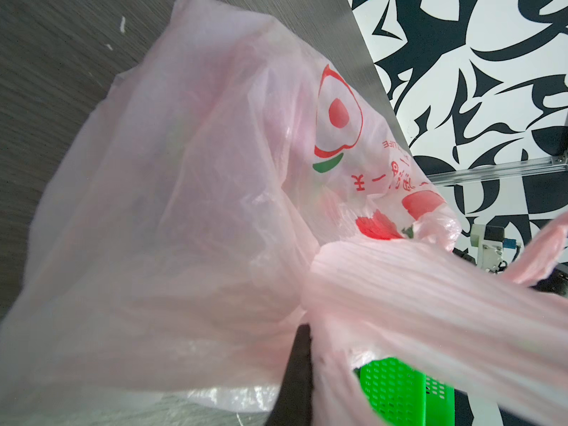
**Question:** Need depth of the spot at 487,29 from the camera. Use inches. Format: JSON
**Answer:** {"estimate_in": 18}

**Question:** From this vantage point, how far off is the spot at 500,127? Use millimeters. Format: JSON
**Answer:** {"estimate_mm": 654}

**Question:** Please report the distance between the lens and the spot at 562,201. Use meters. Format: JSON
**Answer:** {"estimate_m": 0.66}

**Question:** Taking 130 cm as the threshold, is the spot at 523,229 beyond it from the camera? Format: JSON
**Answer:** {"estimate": false}

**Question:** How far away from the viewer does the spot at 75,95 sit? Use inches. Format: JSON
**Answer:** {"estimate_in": 5}

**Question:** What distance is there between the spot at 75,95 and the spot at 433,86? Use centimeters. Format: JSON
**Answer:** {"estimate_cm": 73}

